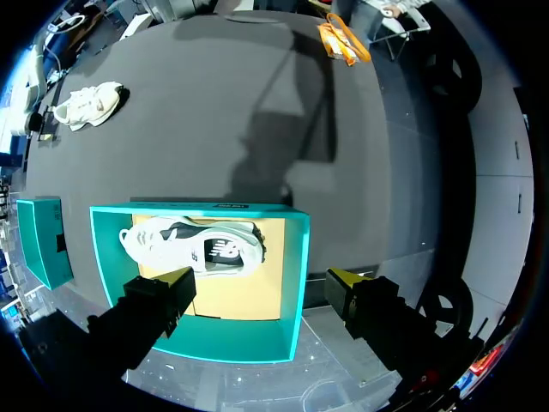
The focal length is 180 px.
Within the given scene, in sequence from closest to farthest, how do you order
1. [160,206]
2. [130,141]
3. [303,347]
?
[160,206] → [130,141] → [303,347]

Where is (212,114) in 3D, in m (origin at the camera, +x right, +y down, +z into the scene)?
(-0.122, -0.196, 0.345)

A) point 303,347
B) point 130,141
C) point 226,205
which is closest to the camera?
point 226,205

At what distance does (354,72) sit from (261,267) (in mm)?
565

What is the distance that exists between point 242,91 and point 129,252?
16.68 inches

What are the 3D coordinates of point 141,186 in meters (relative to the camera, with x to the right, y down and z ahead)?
(-0.293, -0.043, 0.341)

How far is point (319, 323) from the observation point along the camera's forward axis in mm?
375

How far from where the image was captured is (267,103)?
0.353 metres

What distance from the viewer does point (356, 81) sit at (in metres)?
0.366

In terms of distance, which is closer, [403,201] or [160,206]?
[160,206]

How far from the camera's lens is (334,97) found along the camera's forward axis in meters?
0.365

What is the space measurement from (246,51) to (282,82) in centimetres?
13.7

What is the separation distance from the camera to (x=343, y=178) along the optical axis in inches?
15.08

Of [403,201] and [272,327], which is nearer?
[272,327]

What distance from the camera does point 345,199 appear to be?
38.7 centimetres

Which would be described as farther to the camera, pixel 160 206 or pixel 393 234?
pixel 393 234

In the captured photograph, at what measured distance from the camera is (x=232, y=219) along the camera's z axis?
1.174ft

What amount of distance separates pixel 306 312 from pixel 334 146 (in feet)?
1.321

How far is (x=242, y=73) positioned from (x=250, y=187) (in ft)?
0.902

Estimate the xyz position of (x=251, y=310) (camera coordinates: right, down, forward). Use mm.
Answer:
(-41, 249, 381)

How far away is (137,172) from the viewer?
33.8 centimetres

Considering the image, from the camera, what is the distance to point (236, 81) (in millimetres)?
341

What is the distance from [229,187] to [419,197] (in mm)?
554
